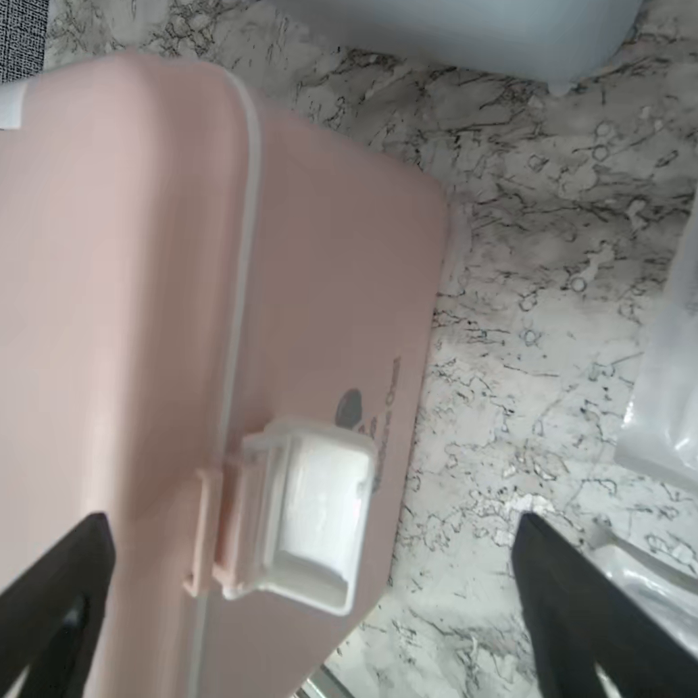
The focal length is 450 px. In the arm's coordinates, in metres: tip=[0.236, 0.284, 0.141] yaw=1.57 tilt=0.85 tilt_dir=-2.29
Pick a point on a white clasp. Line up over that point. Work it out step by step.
White clasp: at (313, 511)
Spot straight below the gripper: (372, 513)
Offset right in the image: about -0.015 m
Offset up in the image: about -0.002 m
Image right, in the arm's axes = (cos(yaw), sin(yaw)) = (cos(1.57), sin(1.57)) = (0.001, 1.000)
Image up, in the arm's axes = (-sin(yaw), cos(yaw)) = (-1.000, 0.001)
Move = offset right * image right + offset up * image up = -0.015 * (0.001, 1.000) + (-0.002) * (-1.000, 0.001) = (0.002, -0.015) m
New position = tip + move = (0.236, 0.284) + (0.002, -0.015) = (0.238, 0.269) m
Distance to move = sqrt(0.002^2 + (-0.015)^2) = 0.015 m
Already lined up (within 0.02 m)? 0.015 < 0.02, so yes
